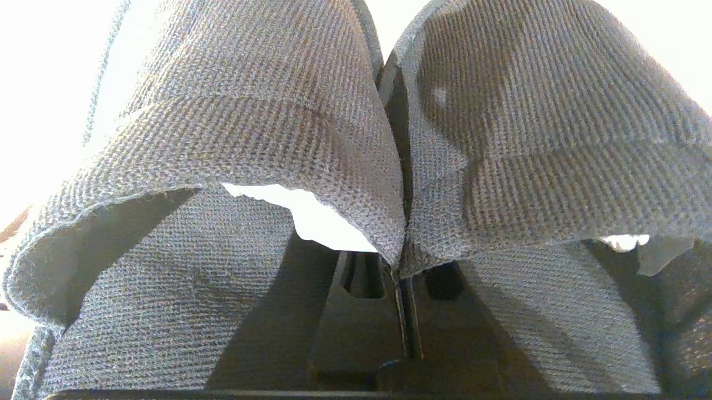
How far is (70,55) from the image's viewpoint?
41.8 centimetres

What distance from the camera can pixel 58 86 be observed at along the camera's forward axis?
0.432m

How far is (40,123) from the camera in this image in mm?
449

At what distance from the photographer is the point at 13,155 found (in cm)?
46.5

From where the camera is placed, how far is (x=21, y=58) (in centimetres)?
42.1

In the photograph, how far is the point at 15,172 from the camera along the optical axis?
474 millimetres

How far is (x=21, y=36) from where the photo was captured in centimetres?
41.2

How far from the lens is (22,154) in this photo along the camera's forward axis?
464 mm
